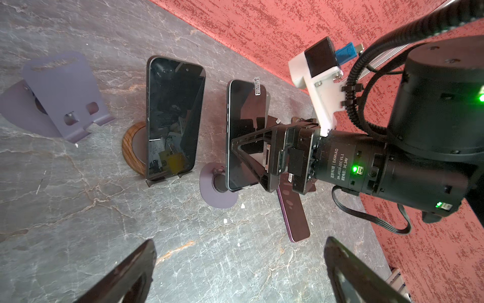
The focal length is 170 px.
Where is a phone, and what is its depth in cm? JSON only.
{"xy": [175, 79], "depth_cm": 19.7}
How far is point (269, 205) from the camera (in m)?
0.37
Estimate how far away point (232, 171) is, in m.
0.24
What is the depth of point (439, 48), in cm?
11.2
